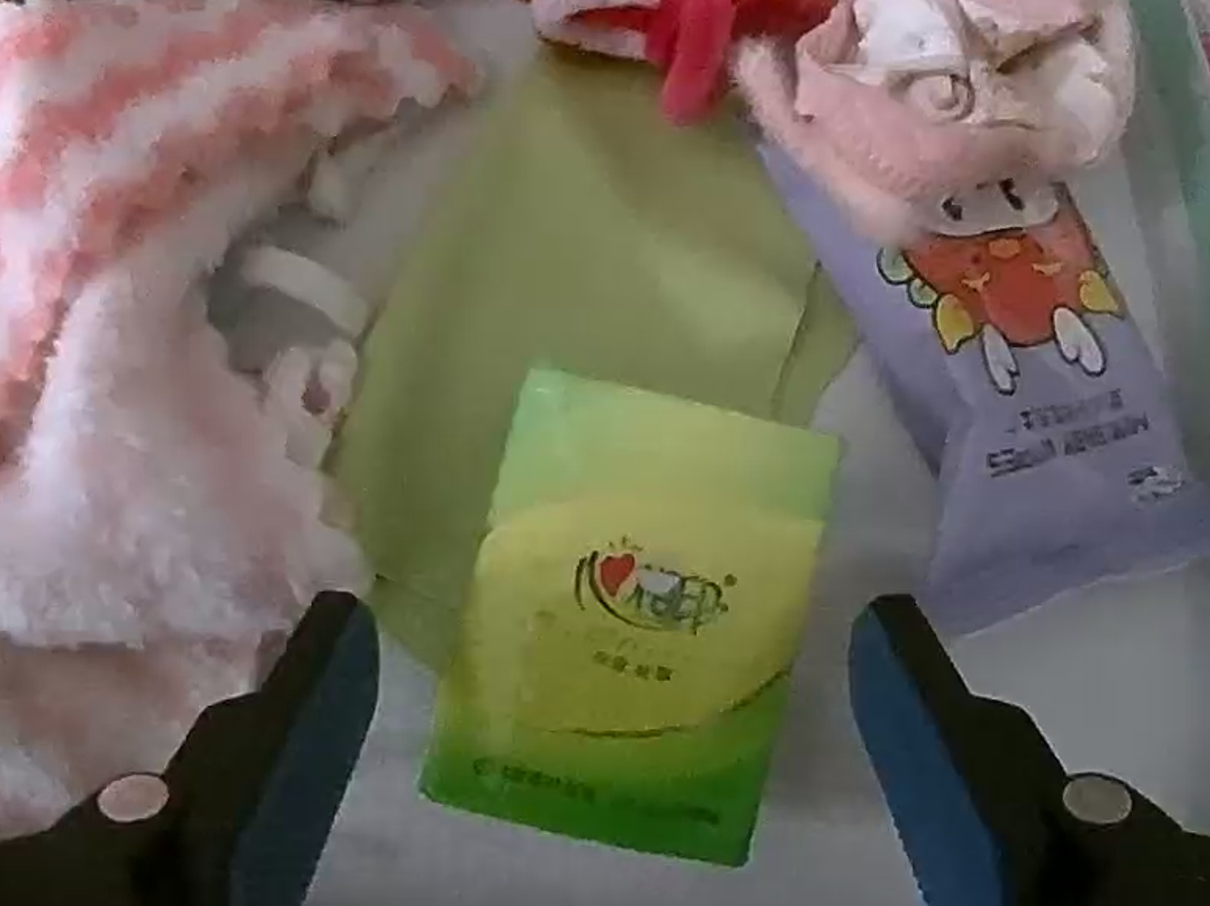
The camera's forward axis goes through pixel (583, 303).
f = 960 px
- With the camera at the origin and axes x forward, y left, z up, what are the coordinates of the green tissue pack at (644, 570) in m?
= (0.125, -0.005, -0.028)
